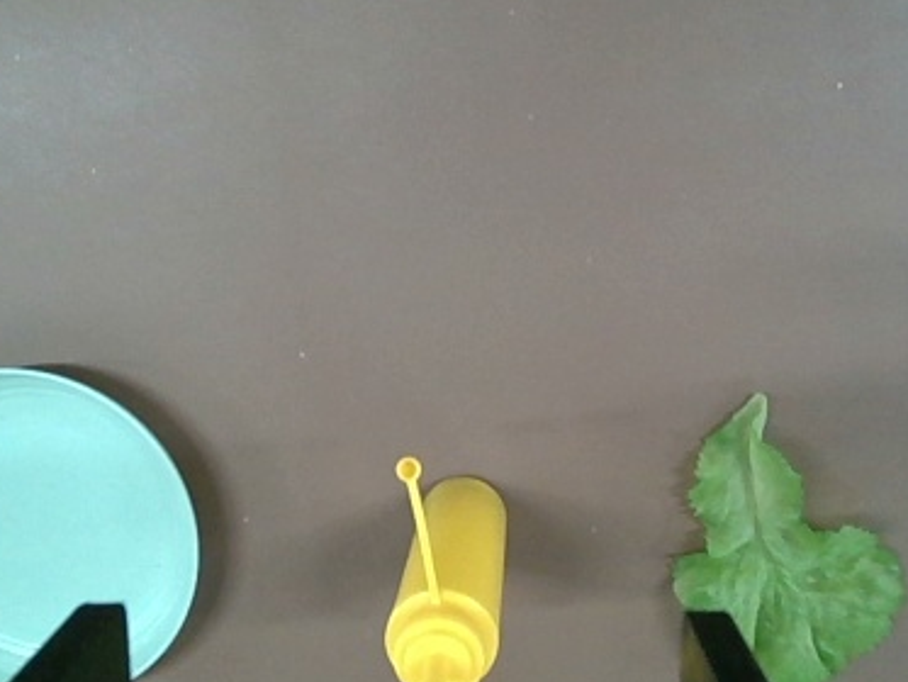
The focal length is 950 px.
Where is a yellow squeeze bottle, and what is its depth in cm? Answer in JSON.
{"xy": [444, 590], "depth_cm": 39.4}
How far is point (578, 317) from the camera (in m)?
0.51
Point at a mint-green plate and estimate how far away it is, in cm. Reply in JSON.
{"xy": [25, 529], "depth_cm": 54.0}
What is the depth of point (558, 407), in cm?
51.6
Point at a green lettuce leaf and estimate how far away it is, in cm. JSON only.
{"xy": [787, 563], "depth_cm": 51.2}
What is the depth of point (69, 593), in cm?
54.5
